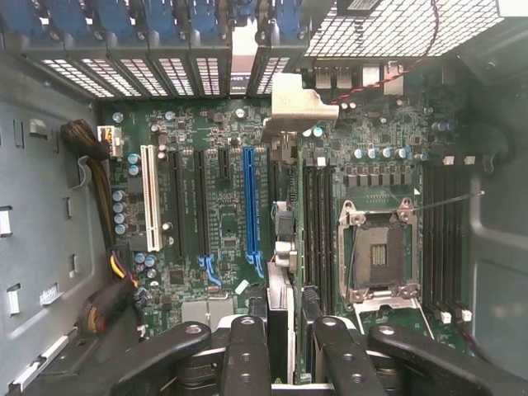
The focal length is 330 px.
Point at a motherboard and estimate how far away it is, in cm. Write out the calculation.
Pixel: (209, 209)
Edge pixels: (113, 199), (465, 213)
Size in pixels = √((465 - 113)² + (213 - 199)²) = 352 px
True size ≈ 31.5 cm
Depth = focal length × true size / size in pixels = 330 × 31.5 / 352 = 29.5 cm
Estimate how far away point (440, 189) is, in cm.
29.9
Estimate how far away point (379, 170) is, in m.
0.292
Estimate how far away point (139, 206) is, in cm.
27.3
